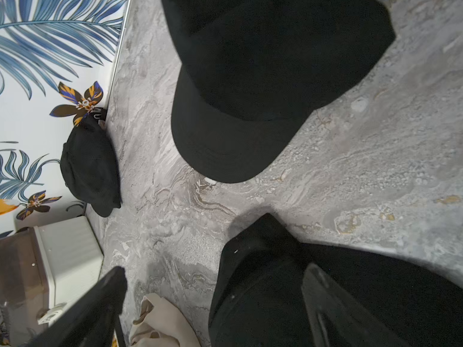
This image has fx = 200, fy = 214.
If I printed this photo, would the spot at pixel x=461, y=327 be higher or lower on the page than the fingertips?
Lower.
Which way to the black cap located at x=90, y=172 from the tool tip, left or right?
Left.
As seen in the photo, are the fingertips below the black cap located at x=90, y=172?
Yes.
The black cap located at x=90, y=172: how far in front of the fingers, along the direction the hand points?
31.0cm.
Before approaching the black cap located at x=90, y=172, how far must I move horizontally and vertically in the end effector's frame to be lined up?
Left by 27.0cm, then down by 12.0cm.
